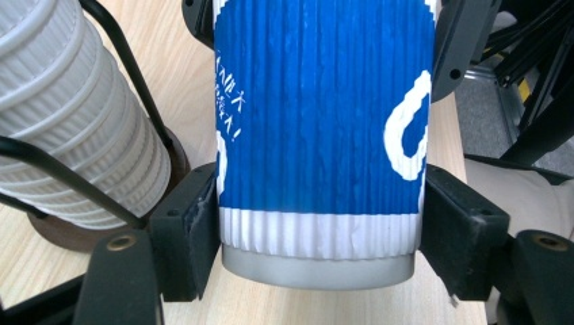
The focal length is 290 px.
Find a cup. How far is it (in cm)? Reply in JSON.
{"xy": [324, 62], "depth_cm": 6.0}
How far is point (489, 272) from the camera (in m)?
0.06
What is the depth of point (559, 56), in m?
0.92
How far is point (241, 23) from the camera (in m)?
0.06
